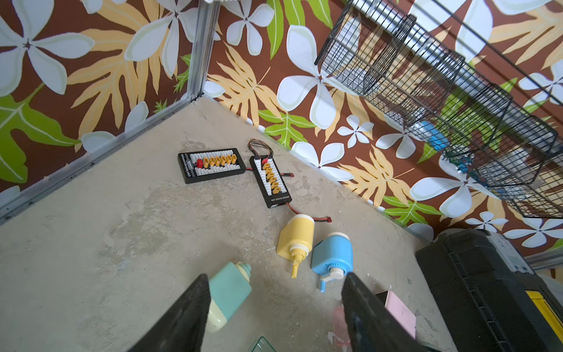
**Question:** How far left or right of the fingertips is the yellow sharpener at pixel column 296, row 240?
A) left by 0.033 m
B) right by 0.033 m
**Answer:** B)

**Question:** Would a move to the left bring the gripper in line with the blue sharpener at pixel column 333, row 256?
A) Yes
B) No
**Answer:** B)

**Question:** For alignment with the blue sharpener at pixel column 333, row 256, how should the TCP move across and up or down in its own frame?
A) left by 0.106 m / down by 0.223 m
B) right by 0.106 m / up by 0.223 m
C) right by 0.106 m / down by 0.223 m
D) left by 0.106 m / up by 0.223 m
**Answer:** C)

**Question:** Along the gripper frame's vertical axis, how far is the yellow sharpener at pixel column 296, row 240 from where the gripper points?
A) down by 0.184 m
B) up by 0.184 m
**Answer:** A)

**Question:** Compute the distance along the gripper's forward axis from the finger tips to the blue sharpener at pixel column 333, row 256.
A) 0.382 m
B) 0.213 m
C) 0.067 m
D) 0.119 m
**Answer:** B)

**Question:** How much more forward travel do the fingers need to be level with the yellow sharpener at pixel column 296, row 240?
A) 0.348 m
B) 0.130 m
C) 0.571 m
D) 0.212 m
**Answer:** D)

